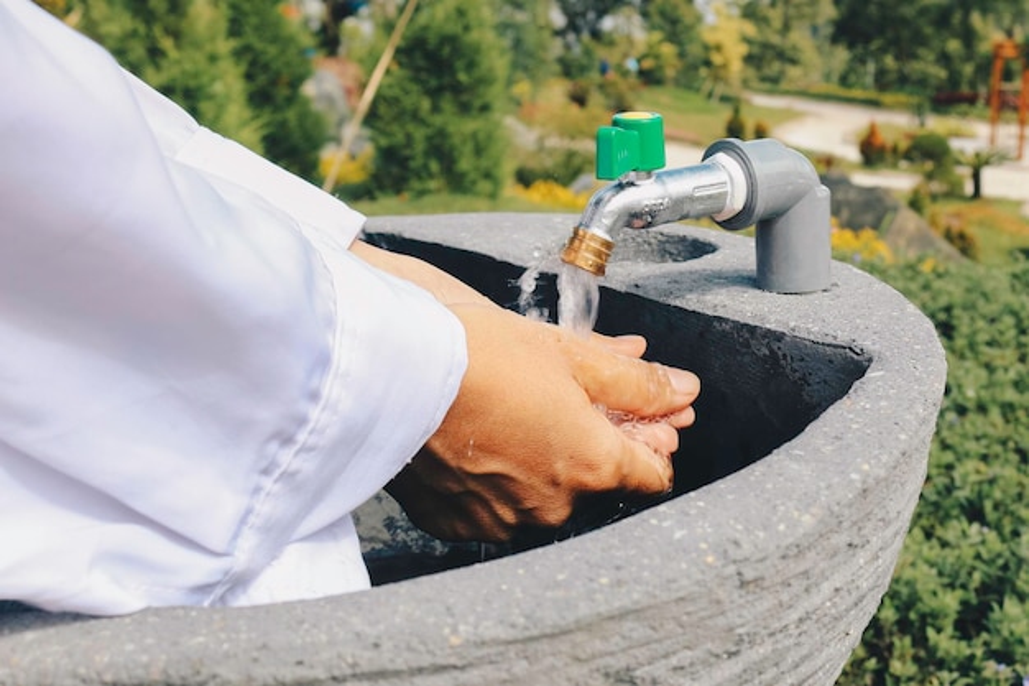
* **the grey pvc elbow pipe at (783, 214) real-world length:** 78 mm
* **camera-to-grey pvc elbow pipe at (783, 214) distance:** 858 mm
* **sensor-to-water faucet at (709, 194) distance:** 817 mm
